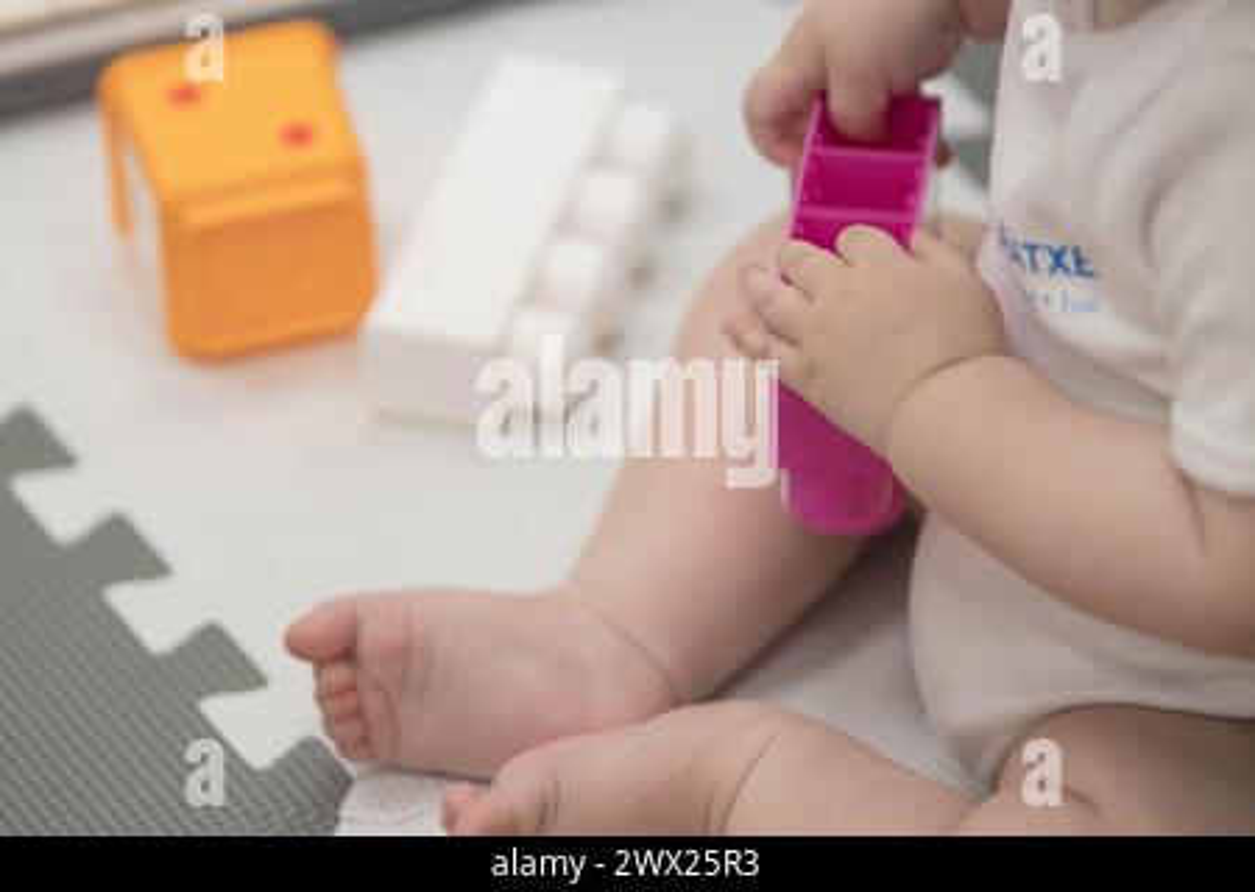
Operator: Looking from the camera, how much further away is the orange toy block @ x=244, y=190 than point x=1052, y=703, in inches? Roughly is fine. Leave out the unit.
Robot: 8
Operator: How far away does the white building block @ x=522, y=235 sit from the point where this was shot, in inches? Roughly is fine. Leave out the unit.
Robot: 48
Operator: How much distance separates the camera from the pink toy block @ x=821, y=218, in inches? Roughly is fine. Leave out the unit.
Robot: 40
